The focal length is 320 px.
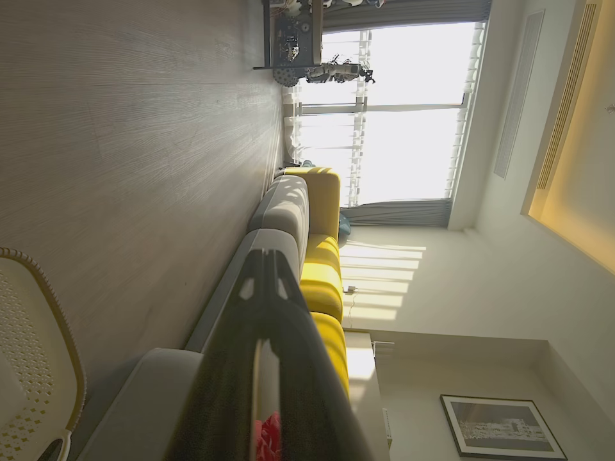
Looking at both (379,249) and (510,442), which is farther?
(379,249)

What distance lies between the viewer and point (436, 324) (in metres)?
2.665

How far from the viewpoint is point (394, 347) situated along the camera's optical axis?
259.8 cm

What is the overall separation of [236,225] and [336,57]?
7.663 ft

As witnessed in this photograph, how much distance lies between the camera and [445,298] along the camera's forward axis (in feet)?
9.820

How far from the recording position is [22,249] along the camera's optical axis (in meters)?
0.471

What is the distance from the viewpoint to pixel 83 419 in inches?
21.09

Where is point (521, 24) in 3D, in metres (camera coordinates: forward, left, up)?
(3.418, -2.290, 2.218)

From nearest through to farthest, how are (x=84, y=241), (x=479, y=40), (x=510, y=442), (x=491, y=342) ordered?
(x=84, y=241), (x=510, y=442), (x=491, y=342), (x=479, y=40)

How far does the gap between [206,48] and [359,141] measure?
114.22 inches

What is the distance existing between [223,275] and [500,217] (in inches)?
135.91

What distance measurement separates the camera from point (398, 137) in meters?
3.961

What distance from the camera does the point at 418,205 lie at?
4248 mm

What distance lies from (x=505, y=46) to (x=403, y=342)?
335.9 centimetres

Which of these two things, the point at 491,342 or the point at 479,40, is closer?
the point at 491,342

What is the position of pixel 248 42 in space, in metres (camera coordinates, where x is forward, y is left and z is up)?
(2.004, 0.389, 1.253)

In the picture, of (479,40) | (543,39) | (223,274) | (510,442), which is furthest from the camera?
(479,40)

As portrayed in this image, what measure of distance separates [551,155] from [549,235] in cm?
79.0

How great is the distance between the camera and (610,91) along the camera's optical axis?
2.576m

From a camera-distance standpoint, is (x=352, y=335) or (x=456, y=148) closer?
(x=352, y=335)

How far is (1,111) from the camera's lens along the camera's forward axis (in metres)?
0.422

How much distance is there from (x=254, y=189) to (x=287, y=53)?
1.691 metres

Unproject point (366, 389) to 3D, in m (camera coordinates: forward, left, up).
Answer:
(2.046, -0.364, -1.008)
